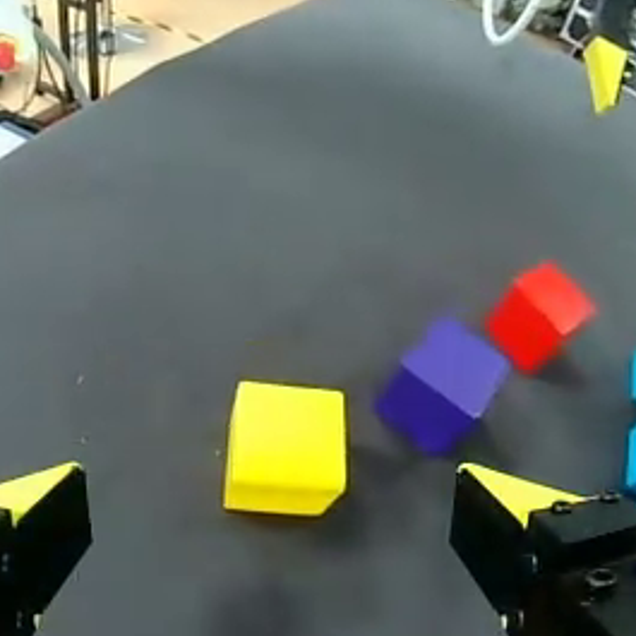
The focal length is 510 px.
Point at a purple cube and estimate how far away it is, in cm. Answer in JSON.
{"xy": [447, 382], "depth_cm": 15.0}
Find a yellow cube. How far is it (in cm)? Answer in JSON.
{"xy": [286, 454], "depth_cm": 12.7}
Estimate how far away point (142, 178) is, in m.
0.232
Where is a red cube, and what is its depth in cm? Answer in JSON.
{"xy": [543, 310], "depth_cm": 18.0}
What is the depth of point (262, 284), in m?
0.204
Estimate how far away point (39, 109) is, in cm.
157.5
